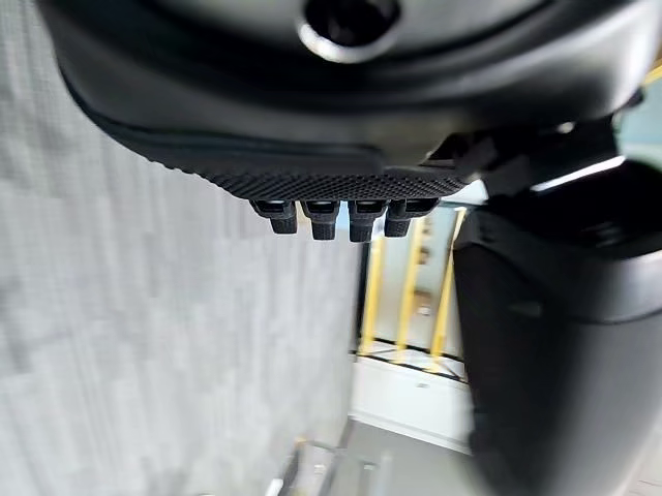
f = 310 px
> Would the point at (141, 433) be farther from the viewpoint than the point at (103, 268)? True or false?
True.
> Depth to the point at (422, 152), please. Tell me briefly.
6.2 cm or so.
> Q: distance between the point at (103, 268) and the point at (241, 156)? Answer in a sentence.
It comes to 91.0 cm.
